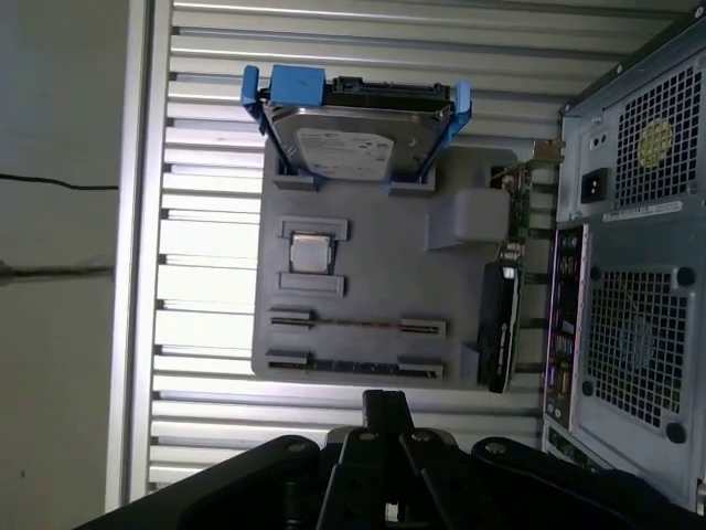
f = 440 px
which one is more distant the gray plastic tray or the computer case gray plastic tray
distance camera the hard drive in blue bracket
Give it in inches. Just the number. 9.6
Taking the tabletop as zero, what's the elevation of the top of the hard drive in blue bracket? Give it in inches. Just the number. 6.5
